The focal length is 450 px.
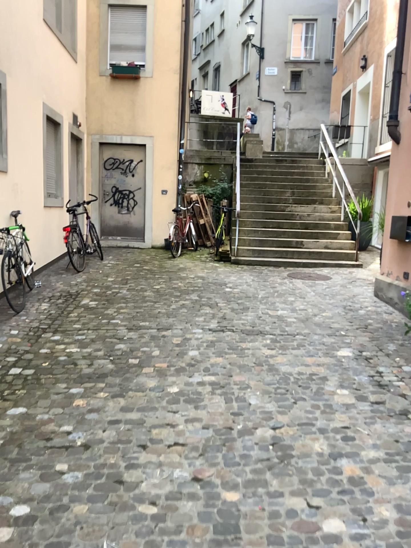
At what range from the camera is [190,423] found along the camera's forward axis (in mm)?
2877

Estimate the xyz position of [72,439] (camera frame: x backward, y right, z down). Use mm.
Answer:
(-2699, -787, 1020)

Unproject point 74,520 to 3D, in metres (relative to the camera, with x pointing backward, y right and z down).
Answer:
(-2.07, -0.59, 1.15)

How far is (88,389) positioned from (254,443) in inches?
52.3

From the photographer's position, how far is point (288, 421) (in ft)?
9.53

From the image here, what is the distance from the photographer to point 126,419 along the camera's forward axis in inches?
115

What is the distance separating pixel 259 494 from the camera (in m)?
2.25

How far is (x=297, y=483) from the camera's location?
7.63ft

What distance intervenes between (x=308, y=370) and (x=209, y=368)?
0.80 metres

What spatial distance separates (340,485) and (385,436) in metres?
0.60

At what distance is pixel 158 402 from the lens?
124 inches

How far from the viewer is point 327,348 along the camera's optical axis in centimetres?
416

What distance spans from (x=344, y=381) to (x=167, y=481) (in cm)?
174

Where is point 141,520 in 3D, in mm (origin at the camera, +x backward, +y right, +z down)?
(-2076, -291, 1158)

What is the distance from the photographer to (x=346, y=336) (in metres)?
4.50

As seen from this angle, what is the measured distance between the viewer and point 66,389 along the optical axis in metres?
3.31
